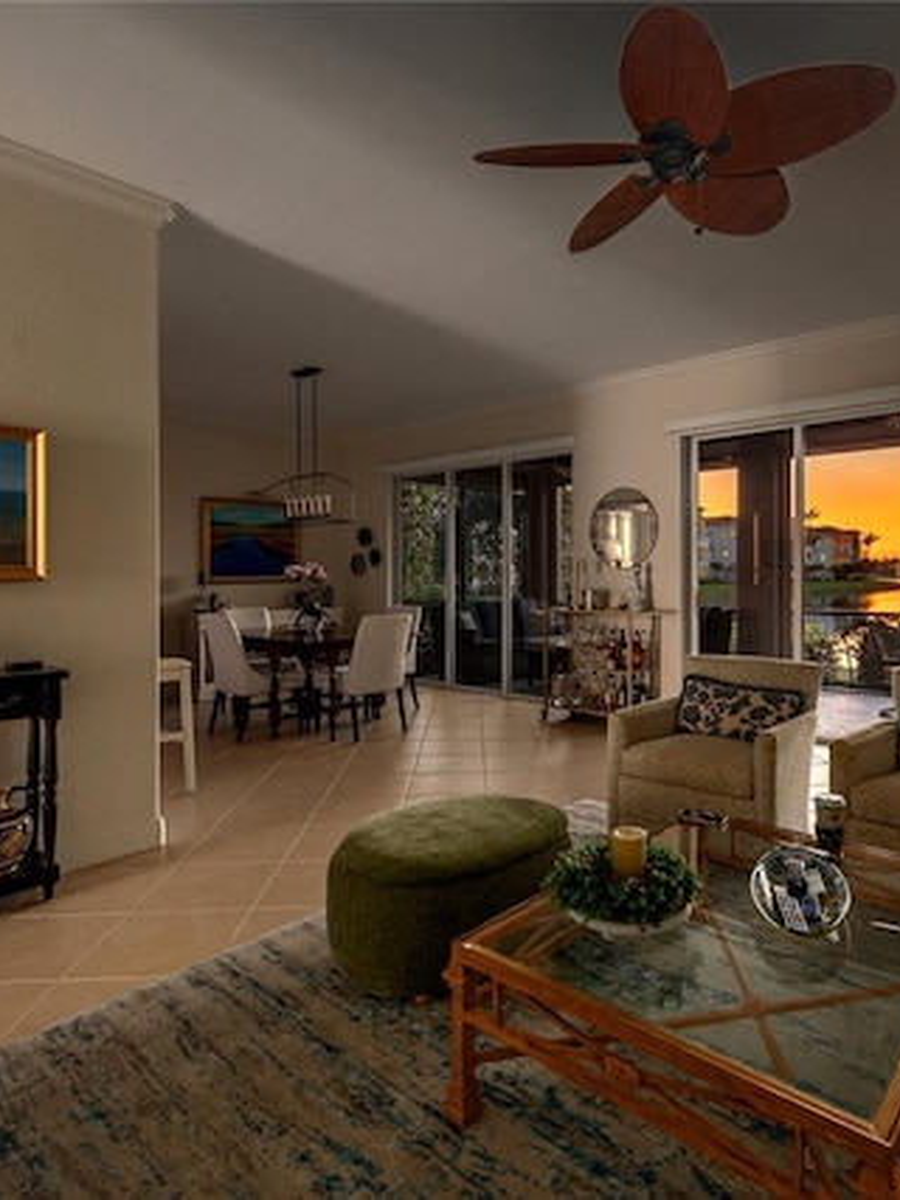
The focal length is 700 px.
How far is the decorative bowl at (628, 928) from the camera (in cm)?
160.8
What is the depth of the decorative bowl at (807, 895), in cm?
182.7
